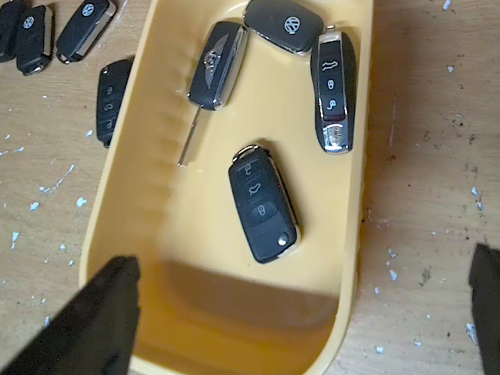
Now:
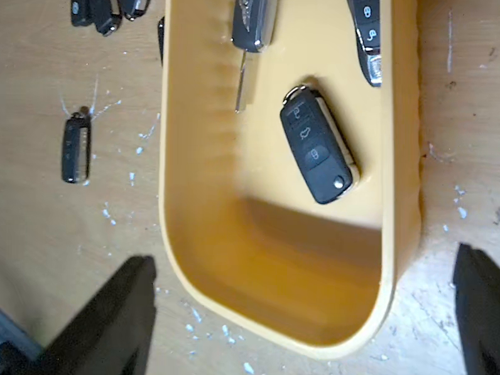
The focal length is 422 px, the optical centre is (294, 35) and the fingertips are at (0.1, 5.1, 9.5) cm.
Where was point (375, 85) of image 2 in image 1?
[329, 151]
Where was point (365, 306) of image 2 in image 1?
[309, 354]
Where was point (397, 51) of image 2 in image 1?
[365, 120]
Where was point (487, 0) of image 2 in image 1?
[425, 92]
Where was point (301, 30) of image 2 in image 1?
[256, 96]
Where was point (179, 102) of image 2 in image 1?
[128, 144]
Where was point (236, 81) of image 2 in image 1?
[184, 136]
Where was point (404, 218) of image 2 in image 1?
[355, 263]
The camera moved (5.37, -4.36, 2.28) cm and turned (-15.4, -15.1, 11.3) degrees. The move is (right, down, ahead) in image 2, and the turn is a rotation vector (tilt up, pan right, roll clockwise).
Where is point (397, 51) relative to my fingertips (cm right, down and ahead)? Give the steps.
Match in image 1: (365, 120)
Lens distortion: small
With the camera's turn undone = (365, 120) rotated by (15.4, 15.1, -11.3) degrees = (491, -20)
Parallax in x = 491 − 397 = 94 px
Pixels from centre = 491 − 294 = 197 px
Depth = (focal length × move right − pixels from centre × move ahead) ÷ parallax = (422 × 5.37 − 197 × 2.28) ÷ 94 = (2266.14 − 449.16) ÷ 94 = 1816.98 ÷ 94 = 19.3 cm
Right of the camera = (x − centre x) × depth ÷ focal length = (397 − 294) × 19.3 ÷ 422 = 4.7 cm
Down from the camera = (y − centre y) × depth ÷ focal length = (51 − 35) × 19.3 ÷ 422 = 0.7 cm
Offset = (right, down, depth) − fingertips = (4.7, 0.7, 19.3) − (0.1, 5.1, 9.5) = (4.6, -4.4, 9.8) cm
Would closing now pinch that exact spot? no
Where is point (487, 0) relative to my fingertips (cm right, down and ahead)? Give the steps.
Match in image 1: (425, 92)
Lens distortion: small
With the camera's turn undone = (425, 92) rotated by (15.4, 15.1, -11.3) degrees = (561, -65)
Parallax in x = 561 − 487 = 74 px
Pixels from centre = 561 − 294 = 267 px
Depth = (focal length × move right − pixels from centre × move ahead) ÷ parallax = (422 × 5.37 − 267 × 2.28) ÷ 74 = (2266.14 − 608.76) ÷ 74 = 1657.38 ÷ 74 = 22.4 cm
Right of the camera ≈ 10.2 cm
Down from the camera ≈ -1.7 cm
Offset = (right, down, depth) − fingertips = (10.2, -1.7, 22.4) − (0.1, 5.1, 9.5) = (10.1, -6.8, 12.9) cm
Would closing now pinch that exact spot? no
